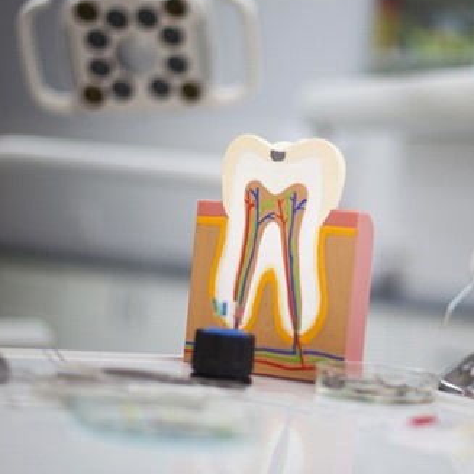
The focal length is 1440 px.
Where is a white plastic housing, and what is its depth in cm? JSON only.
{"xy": [457, 97], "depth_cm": 263.4}
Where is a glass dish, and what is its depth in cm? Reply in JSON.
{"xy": [374, 381], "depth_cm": 92.9}
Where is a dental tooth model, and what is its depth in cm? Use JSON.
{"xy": [281, 257], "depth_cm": 98.3}
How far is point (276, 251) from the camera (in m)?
0.986
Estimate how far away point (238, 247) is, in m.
1.003
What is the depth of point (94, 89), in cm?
183.9
